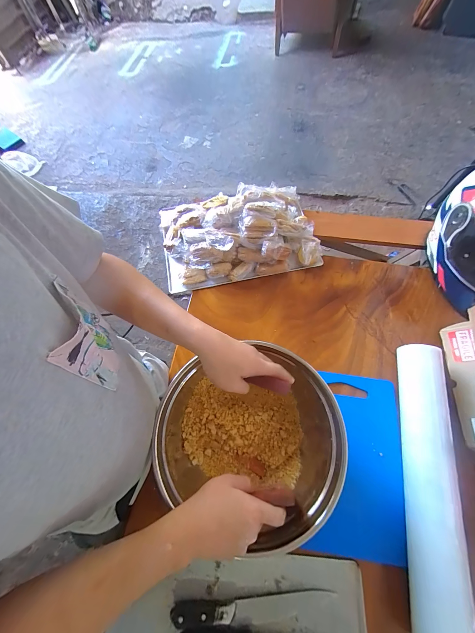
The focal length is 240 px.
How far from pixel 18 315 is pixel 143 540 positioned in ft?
0.88

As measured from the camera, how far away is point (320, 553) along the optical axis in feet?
1.49

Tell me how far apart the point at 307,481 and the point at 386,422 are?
0.22 metres

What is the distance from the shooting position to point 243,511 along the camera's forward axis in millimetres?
296

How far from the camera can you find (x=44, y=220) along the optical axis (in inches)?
10.46

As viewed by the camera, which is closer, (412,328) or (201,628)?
(201,628)

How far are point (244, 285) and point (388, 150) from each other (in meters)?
2.28

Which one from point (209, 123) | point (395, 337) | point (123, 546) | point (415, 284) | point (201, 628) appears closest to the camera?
point (123, 546)

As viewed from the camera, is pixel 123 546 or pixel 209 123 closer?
pixel 123 546

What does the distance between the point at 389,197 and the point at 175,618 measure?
2324 mm

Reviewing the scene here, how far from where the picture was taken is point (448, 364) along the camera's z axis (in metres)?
0.57

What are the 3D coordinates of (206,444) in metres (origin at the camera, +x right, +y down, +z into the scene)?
(-0.063, 0.265, 0.493)

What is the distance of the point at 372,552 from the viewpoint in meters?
0.45

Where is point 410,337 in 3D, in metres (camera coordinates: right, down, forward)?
(0.442, 0.055, 0.611)

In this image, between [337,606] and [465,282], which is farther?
[465,282]

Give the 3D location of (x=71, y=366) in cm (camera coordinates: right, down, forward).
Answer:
(-16.6, 5.0, 23.8)

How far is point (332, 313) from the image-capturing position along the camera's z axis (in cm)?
64.3

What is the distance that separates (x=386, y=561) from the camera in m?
0.44

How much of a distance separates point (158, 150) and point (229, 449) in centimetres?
250.0

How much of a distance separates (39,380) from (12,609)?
0.23m

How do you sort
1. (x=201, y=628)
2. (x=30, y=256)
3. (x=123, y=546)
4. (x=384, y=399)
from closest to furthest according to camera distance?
1. (x=30, y=256)
2. (x=123, y=546)
3. (x=201, y=628)
4. (x=384, y=399)

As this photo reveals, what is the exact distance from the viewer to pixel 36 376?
0.672ft

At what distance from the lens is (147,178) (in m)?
2.03
